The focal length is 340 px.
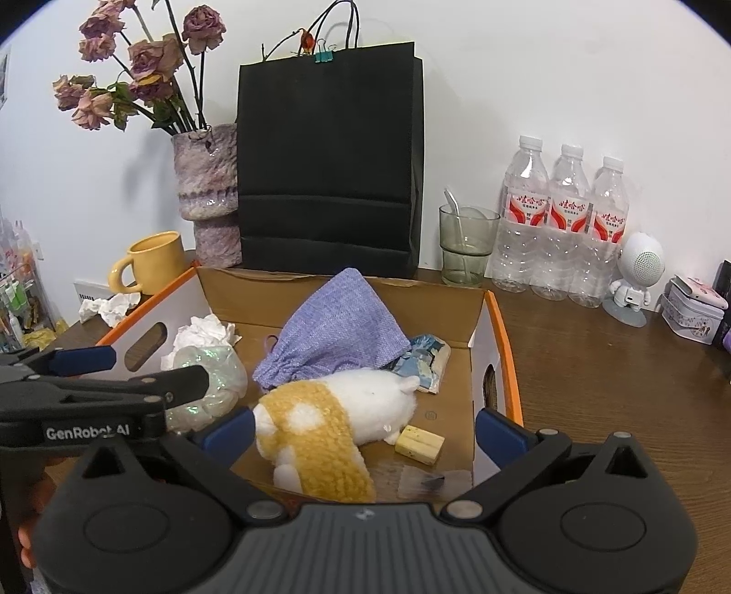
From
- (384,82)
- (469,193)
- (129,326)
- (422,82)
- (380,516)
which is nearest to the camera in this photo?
(380,516)

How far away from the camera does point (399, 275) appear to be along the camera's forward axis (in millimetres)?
436

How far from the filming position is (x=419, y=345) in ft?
1.040

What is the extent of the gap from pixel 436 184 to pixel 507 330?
243 mm

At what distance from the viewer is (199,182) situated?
1.437ft

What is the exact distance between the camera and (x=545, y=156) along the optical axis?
39.1 cm

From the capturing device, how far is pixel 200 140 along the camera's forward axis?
40.4cm

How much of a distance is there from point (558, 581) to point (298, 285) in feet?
1.115

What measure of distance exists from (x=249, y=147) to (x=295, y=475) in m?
0.421

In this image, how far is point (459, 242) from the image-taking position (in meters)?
0.435

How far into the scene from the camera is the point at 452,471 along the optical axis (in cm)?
22.4

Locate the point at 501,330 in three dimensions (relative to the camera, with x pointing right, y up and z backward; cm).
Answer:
(10.6, -0.1, -25.2)

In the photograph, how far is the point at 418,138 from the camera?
1.201ft

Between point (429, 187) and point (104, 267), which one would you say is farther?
point (104, 267)

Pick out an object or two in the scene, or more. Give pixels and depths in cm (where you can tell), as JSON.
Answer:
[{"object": "small clear packet", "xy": [432, 485]}, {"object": "small yellow eraser block", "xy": [419, 444], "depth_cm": 23.4}, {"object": "blue-printed packet", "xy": [427, 361], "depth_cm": 30.3}, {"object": "wooden table", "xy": [617, 389], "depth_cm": 29.0}]

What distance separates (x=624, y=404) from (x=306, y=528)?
356 millimetres

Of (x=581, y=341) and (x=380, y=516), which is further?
(x=581, y=341)

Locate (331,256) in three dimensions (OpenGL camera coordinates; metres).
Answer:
(-0.049, 0.099, -0.452)
